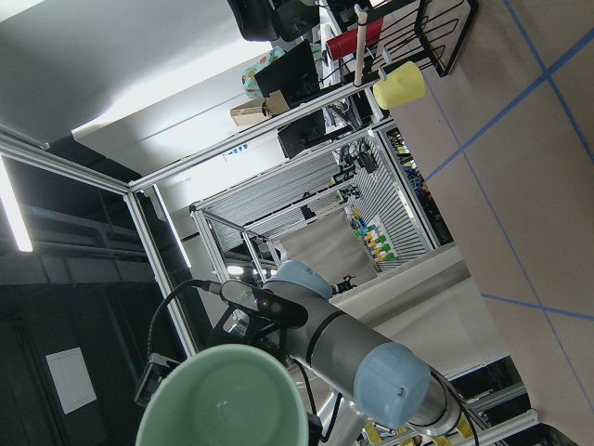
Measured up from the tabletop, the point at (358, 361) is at 15.8 inches.
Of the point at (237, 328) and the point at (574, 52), the point at (237, 328) is higher.
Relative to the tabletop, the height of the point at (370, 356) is 15.3 inches.
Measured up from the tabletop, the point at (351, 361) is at 16.1 inches.
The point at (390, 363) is 14.6 inches above the tabletop.
